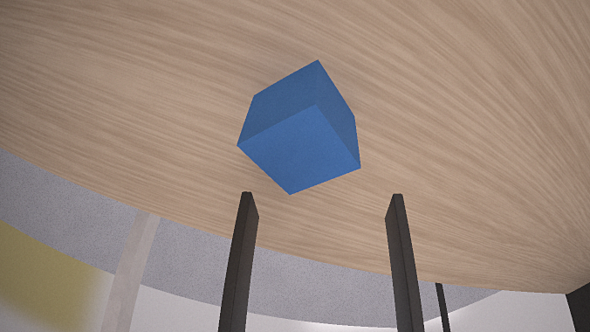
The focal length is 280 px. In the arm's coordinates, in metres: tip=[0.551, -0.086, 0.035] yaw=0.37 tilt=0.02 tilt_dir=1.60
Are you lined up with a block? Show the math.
Block: pixel (301, 130)
Going straight down, the gripper lands at: (322, 156)
Offset right in the image: about -0.010 m
Offset up in the image: about 0.017 m
Image right, in the arm's axes = (cos(yaw), sin(yaw)) = (cos(0.37), sin(0.37)) = (0.932, 0.362)
Image up, in the arm's axes = (-sin(yaw), cos(yaw)) = (-0.362, 0.932)
Move = offset right * image right + offset up * image up = -0.010 * (0.932, 0.362) + 0.017 * (-0.362, 0.932) = (-0.015, 0.012) m
Goal = tip + move = (0.551, -0.086) + (-0.015, 0.012) = (0.536, -0.074) m
Distance to move = sqrt((-0.015)^2 + 0.012^2) = 0.019 m
Lined up (within 0.02 m)? 0.019 < 0.02, so yes
